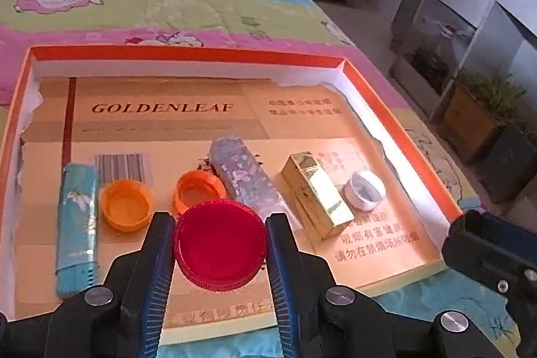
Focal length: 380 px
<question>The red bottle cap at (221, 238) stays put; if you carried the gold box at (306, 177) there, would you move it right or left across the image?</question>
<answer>left</answer>
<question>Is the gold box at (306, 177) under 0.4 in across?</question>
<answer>no</answer>
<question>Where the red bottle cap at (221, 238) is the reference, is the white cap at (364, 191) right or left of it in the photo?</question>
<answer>right</answer>
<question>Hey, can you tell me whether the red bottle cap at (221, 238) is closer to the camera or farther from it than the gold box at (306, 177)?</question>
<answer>closer</answer>
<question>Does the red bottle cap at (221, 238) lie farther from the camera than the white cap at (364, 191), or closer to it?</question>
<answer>closer</answer>
